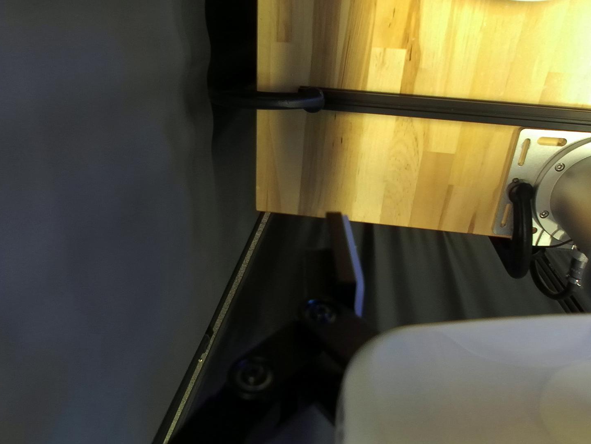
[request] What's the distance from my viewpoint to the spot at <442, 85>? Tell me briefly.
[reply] Looks like 0.457 meters.
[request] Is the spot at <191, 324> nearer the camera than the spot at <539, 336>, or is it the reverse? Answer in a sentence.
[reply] The spot at <539, 336> sits closer.
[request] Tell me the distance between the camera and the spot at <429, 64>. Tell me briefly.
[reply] 0.450 meters, roughly.
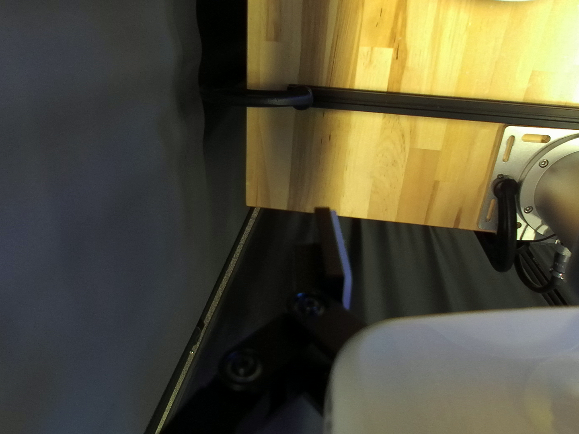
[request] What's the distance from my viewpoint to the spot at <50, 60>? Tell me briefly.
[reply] Looks like 0.322 meters.
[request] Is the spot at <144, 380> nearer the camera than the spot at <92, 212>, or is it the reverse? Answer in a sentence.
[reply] The spot at <92, 212> sits closer.
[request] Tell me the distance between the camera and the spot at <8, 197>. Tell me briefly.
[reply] 0.297 meters, roughly.
